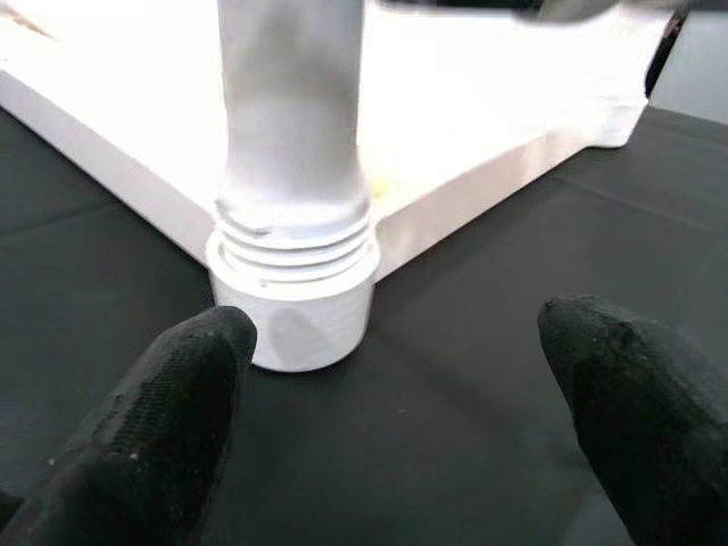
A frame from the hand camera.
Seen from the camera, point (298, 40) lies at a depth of 3.9 inches.
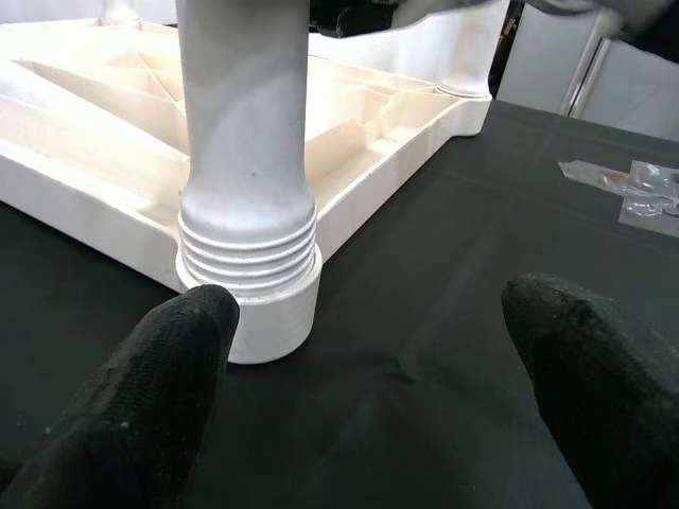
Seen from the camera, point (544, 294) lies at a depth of 3.3 inches.
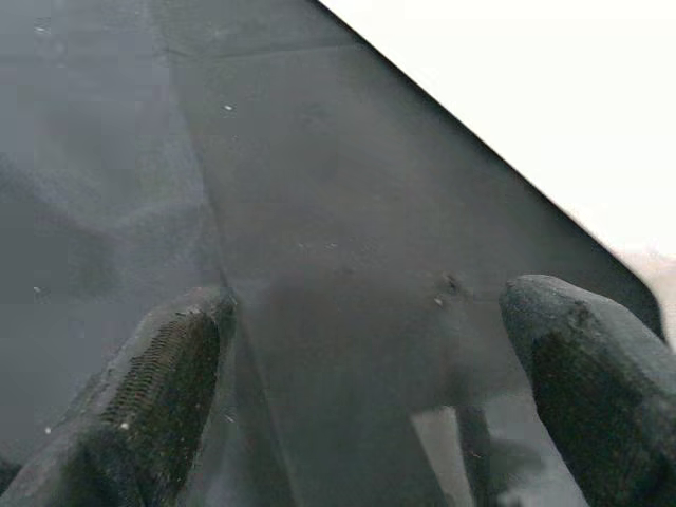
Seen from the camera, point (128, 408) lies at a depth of 2.5 inches.
